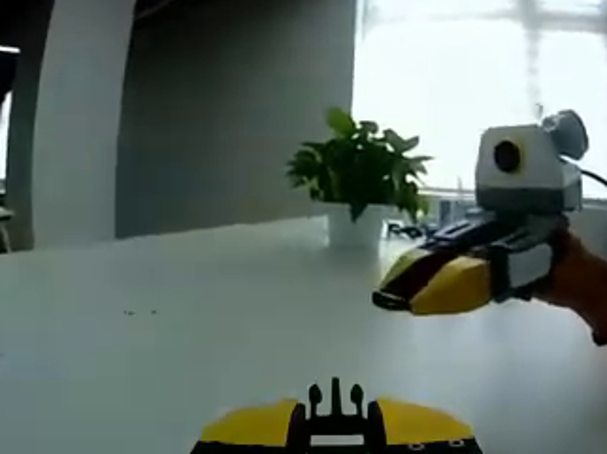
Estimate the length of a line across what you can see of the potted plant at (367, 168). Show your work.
Physical size ≈ 30.1 cm
Edges: (316, 201), (415, 138)
Apparent size = √((415 - 316)² + (201 - 138)²) = 117 px
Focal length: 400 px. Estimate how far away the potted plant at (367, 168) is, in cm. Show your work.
Distance = focal length · physical size / apparent size = 400 · 30.1 / 117 = 102.9 cm
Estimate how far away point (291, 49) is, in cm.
271.2
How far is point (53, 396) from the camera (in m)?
0.253
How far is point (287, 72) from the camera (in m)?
2.730
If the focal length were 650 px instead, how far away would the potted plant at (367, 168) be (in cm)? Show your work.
Distance = focal length · physical size / apparent size = 650 · 30.1 / 117 = 167.2 cm
